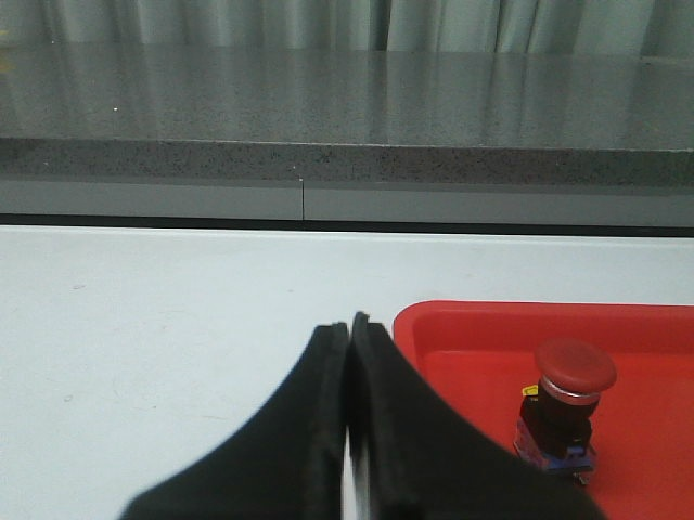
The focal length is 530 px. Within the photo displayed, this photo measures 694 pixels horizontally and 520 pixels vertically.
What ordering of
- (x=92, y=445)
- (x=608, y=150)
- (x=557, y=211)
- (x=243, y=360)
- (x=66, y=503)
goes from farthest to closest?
1. (x=557, y=211)
2. (x=608, y=150)
3. (x=243, y=360)
4. (x=92, y=445)
5. (x=66, y=503)

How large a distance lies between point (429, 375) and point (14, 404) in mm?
271

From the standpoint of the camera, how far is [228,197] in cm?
56.4

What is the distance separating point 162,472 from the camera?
29.8 cm

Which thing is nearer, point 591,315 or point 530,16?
point 591,315

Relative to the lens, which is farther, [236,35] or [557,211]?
[236,35]

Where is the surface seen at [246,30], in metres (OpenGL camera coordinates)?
(-0.205, 0.416, -1.083)

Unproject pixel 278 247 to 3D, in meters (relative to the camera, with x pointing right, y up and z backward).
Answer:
(-0.070, -0.012, -0.534)

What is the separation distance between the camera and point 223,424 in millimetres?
330

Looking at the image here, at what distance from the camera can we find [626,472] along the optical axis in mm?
299

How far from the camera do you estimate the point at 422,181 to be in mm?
535

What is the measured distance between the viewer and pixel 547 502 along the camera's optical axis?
5.7 cm

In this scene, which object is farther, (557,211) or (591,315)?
(557,211)

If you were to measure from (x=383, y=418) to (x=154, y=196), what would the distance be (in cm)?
53.6

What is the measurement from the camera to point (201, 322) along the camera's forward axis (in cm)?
42.2

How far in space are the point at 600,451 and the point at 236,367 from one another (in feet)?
0.776

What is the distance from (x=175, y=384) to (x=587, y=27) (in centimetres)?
107.4

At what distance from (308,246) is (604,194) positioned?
1.014 feet

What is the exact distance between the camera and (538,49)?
1051mm

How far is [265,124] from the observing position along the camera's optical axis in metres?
0.579

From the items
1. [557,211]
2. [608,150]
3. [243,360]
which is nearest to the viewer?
[243,360]

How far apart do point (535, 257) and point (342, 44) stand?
2.354 feet

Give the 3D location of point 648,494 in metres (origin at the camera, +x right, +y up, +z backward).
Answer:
(0.161, -0.139, -0.287)
